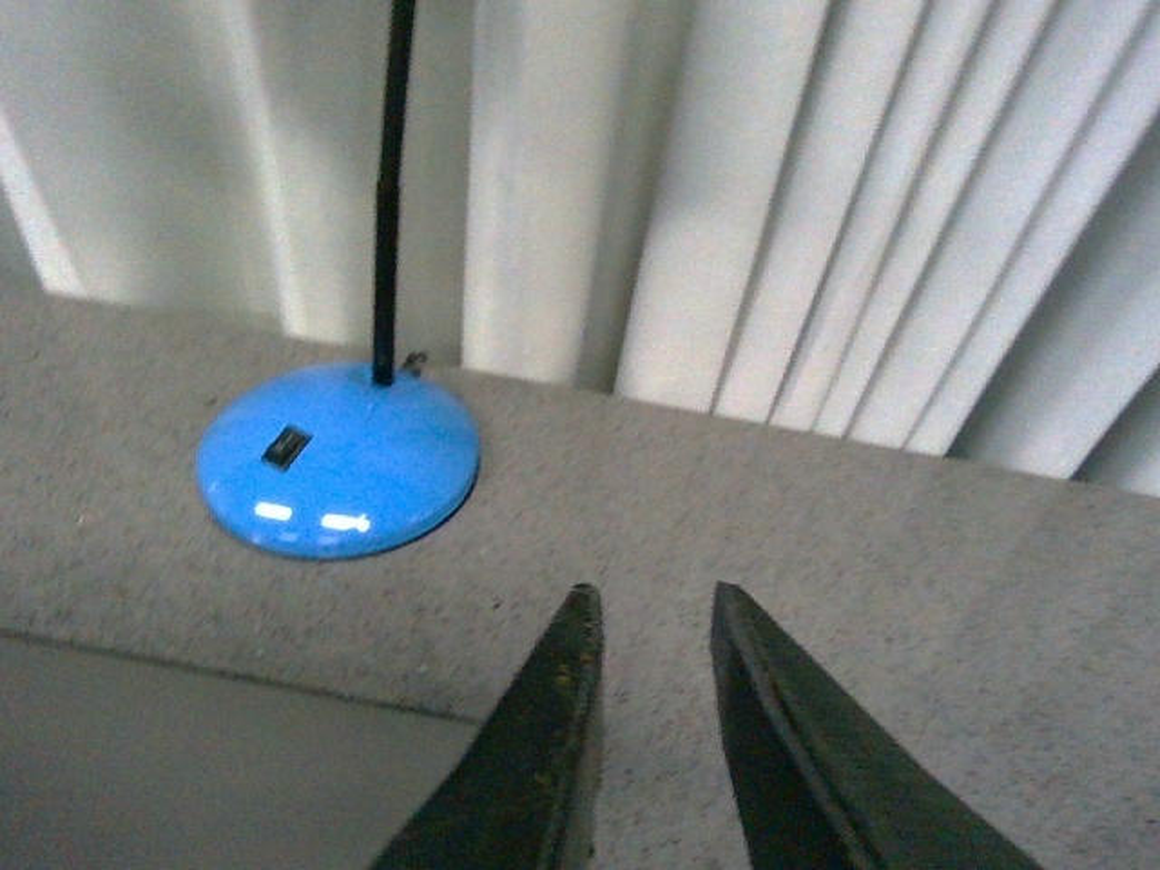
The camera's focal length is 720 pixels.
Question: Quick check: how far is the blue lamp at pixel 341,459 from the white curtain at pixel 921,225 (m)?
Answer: distance from the blue lamp at pixel 341,459 to the white curtain at pixel 921,225 is roughly 0.305 meters

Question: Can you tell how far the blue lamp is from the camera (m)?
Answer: Relative to the camera, the blue lamp sits at a depth of 0.341 meters.

